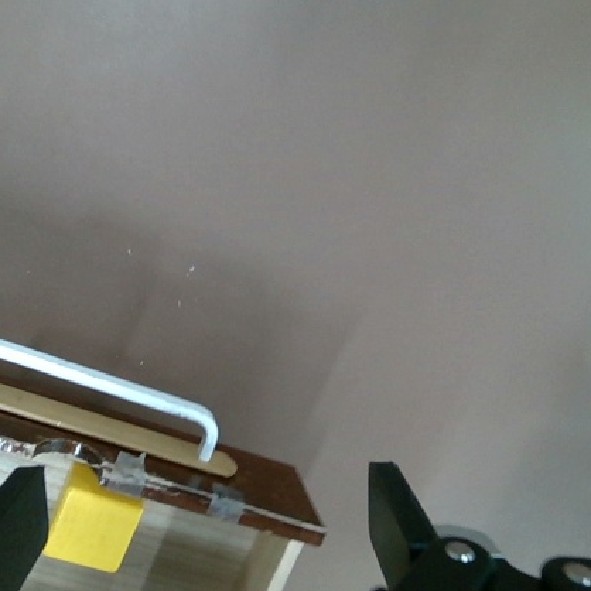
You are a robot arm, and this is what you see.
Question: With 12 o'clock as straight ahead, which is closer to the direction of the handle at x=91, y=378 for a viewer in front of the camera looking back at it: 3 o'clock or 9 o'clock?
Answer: 3 o'clock

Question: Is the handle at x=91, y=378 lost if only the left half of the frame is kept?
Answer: no

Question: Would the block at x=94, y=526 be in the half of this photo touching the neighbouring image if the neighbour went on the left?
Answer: yes

